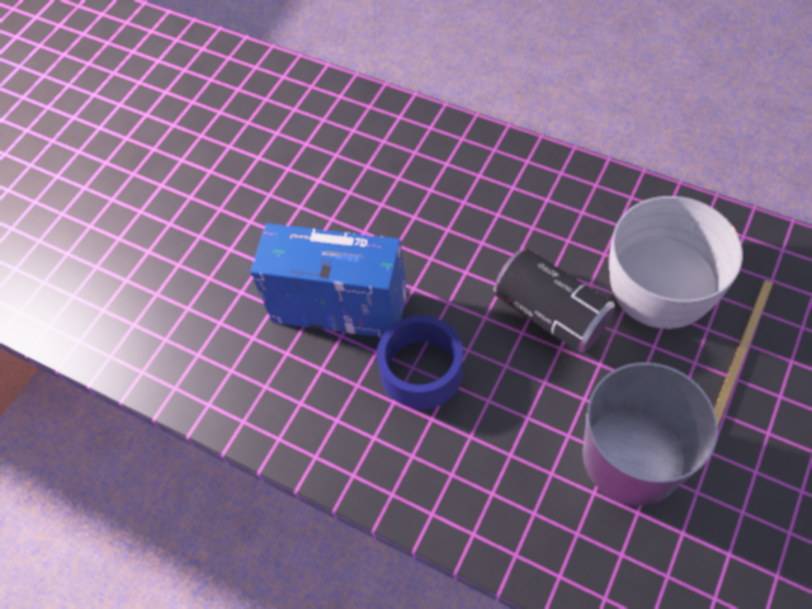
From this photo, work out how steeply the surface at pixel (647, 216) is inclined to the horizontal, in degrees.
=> ~85°
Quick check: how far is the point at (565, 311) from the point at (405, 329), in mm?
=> ~176 mm
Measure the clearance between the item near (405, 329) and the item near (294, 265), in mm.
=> ~5 mm
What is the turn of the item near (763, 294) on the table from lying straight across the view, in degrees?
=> ~61°
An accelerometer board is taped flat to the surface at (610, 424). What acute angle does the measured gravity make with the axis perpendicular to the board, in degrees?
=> ~0°
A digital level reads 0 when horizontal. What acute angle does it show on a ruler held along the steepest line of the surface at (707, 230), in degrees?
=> ~84°
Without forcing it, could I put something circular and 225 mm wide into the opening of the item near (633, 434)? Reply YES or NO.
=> NO
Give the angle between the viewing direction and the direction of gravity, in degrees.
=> ~30°
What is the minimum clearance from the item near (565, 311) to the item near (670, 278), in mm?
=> ~17 mm
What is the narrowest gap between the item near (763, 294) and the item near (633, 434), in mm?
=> ~17 mm
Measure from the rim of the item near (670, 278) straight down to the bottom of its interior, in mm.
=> ~71 mm
